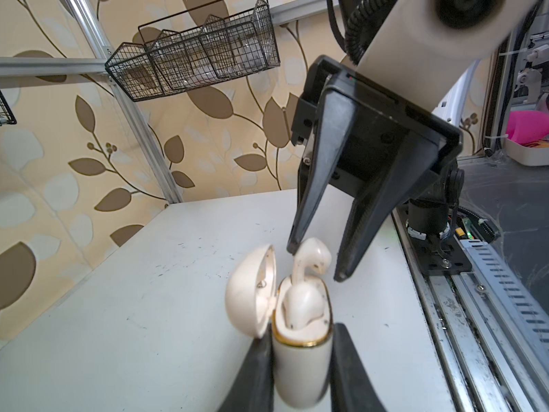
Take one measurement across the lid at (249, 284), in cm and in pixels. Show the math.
Real span ≈ 3.0 cm
Opposite edges: (249, 253), (251, 336)
Span in the image = sqrt((251 - 249)^2 + (336 - 253)^2) = 83 px
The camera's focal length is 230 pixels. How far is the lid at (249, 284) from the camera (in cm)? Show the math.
Depth = focal length * real span / span in the image = 230 * 3.0 / 83 = 8.3 cm
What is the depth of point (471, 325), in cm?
28.2
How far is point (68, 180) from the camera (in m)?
0.550
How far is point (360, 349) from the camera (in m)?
0.281
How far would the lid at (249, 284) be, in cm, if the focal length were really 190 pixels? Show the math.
Depth = focal length * real span / span in the image = 190 * 3.0 / 83 = 6.9 cm
